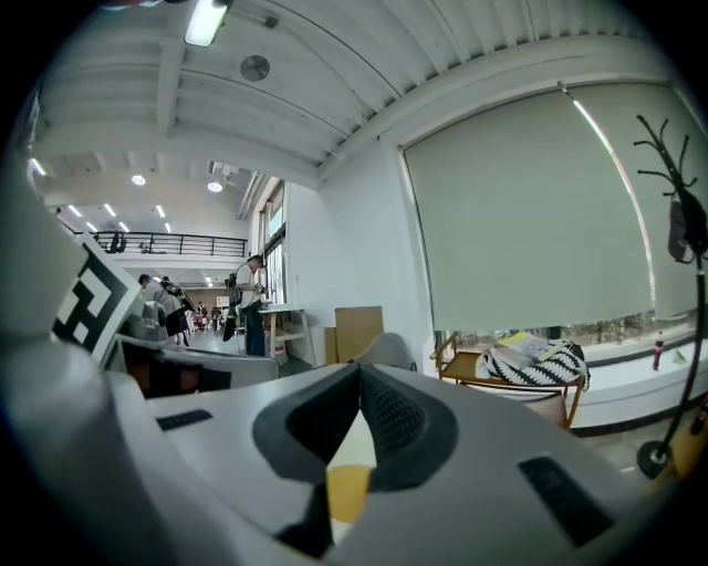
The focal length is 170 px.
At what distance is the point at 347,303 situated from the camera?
1717mm

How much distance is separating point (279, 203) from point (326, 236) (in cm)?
361.8

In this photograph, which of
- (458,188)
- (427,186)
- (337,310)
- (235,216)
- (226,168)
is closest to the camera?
(458,188)

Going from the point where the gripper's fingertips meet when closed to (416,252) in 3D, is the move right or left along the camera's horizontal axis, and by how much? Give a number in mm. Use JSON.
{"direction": "right", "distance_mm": 445}

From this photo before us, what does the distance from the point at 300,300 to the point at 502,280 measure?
247.6 cm

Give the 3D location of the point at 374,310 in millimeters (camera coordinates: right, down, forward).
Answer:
(126, 250, 1460)

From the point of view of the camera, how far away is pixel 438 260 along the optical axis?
1.260 metres

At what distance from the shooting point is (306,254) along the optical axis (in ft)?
7.705

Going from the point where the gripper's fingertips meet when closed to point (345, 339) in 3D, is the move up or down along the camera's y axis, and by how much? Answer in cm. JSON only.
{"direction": "down", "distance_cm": 54.9}

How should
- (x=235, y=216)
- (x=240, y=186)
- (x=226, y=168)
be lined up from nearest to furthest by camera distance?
(x=226, y=168) → (x=240, y=186) → (x=235, y=216)

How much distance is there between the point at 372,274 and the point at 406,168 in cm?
109.7

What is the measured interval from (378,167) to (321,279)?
1.418 meters

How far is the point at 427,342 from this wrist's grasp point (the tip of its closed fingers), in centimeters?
128.1

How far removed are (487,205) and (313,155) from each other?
2029 millimetres

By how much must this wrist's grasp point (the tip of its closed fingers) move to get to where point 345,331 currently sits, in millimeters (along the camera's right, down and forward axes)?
(-142, 453, 1566)

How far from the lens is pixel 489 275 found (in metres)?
0.989

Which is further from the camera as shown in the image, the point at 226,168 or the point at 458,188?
the point at 226,168

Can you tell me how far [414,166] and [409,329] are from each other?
1.481 meters

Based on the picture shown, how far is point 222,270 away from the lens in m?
5.824

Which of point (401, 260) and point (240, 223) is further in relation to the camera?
point (240, 223)

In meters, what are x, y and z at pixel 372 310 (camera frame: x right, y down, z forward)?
(0.107, 0.252, 1.474)

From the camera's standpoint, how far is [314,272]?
2.186 m

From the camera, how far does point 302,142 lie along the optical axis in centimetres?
154.9

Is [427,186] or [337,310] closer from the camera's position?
[427,186]

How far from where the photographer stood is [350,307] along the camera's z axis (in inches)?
65.12

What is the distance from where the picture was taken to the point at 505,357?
0.548 meters

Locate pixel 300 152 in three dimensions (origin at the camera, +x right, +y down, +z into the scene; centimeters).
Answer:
(-74.0, -160.8, 169.7)
